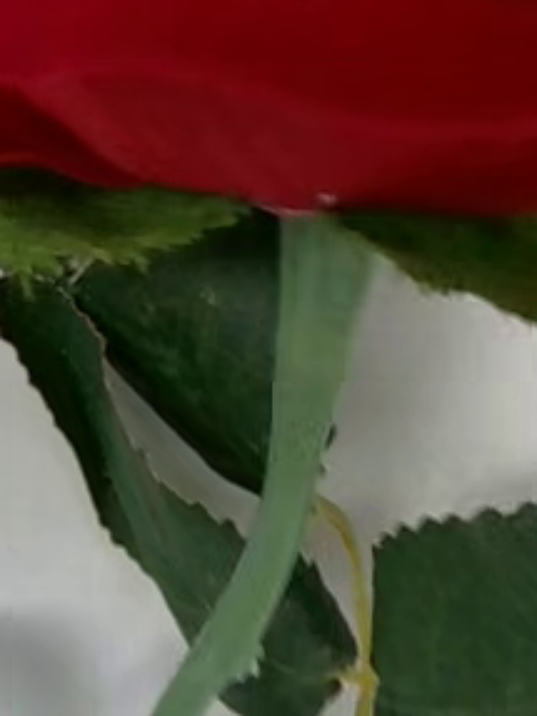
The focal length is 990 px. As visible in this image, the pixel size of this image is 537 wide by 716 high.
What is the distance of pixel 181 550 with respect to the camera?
10.4 centimetres

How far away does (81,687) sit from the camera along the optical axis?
130 mm

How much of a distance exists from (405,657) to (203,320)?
0.116ft

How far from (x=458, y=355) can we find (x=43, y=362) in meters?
0.04

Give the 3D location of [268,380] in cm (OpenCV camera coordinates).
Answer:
(0.0, 0.2, 8.5)

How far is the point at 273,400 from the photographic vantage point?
84 millimetres

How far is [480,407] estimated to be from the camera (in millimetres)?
113

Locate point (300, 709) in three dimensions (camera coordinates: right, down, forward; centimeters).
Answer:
(0.4, 3.9, 11.5)

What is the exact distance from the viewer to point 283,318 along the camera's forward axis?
7.9 cm

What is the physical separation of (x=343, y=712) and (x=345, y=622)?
21 mm

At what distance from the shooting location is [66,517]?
12.0 centimetres

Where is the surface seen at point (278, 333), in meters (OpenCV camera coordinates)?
(0.001, -0.002, 0.081)

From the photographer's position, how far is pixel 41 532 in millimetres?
121

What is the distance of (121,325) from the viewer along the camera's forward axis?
9.9 centimetres

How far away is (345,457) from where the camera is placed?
4.60 inches

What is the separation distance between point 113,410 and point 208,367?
0.74 inches
